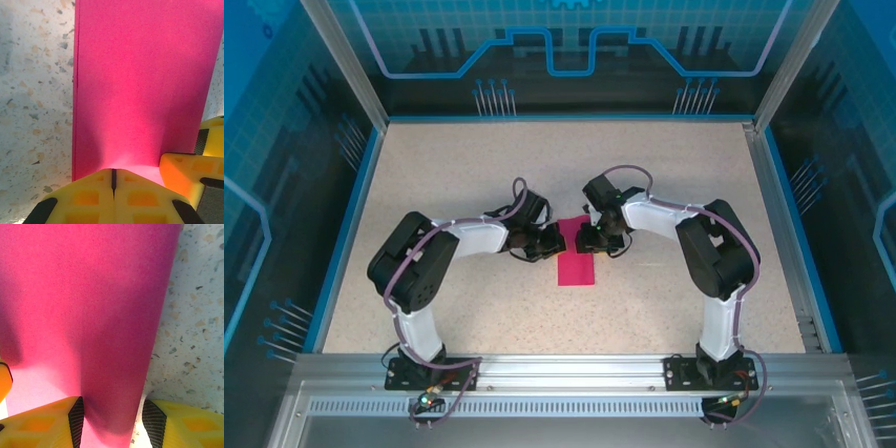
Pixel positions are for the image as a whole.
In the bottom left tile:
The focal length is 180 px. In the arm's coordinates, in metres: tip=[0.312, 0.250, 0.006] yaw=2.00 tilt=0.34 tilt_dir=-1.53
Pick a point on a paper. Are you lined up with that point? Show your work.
Paper: at (80, 302)
Going straight down, the gripper lands at: (116, 405)
Offset right in the picture ≈ -0.016 m
Offset up in the picture ≈ 0.051 m
Picture right, in the arm's axes = (cos(yaw), sin(yaw)) = (cos(2.00), sin(2.00)) = (-0.416, 0.909)
Picture up, in the arm's axes = (-sin(yaw), cos(yaw)) = (-0.909, -0.416)
Move = offset right * picture right + offset up * picture up = -0.016 * (-0.416, 0.909) + 0.051 * (-0.909, -0.416) = (-0.040, -0.036) m
New position = tip + move = (0.312, 0.250) + (-0.040, -0.036) = (0.272, 0.214) m
Length of the move = sqrt((-0.040)^2 + (-0.036)^2) = 0.054 m
Lined up (within 0.02 m)? 0.054 >= 0.02, so no
